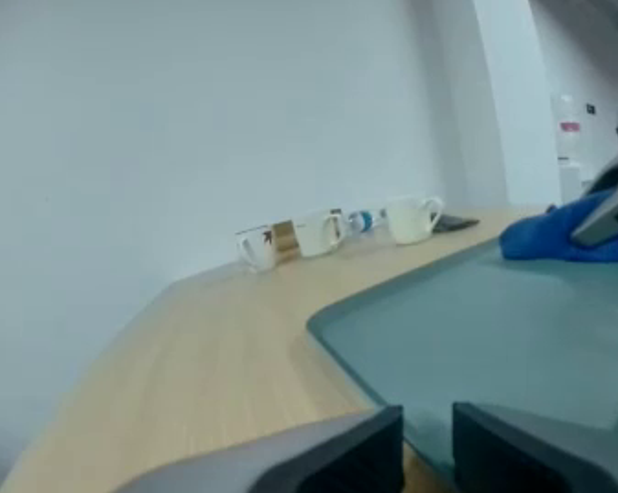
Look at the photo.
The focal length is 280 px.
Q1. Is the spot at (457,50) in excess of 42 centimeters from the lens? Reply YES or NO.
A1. YES

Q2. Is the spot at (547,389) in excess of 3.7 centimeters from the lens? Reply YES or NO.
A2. YES

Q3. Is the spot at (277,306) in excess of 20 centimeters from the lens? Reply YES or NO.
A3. YES

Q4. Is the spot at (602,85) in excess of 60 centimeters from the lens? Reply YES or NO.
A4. YES

